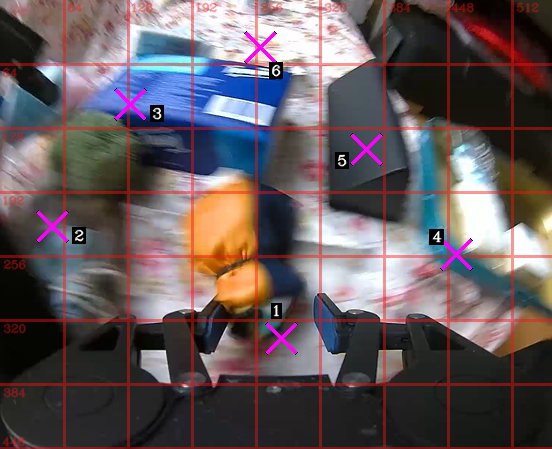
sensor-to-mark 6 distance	33.5 centimetres
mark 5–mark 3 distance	17.3 centimetres
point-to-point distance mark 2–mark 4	29.2 centimetres
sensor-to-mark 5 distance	19.4 centimetres
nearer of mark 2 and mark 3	mark 2
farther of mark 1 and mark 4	mark 4
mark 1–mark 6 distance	36.0 centimetres
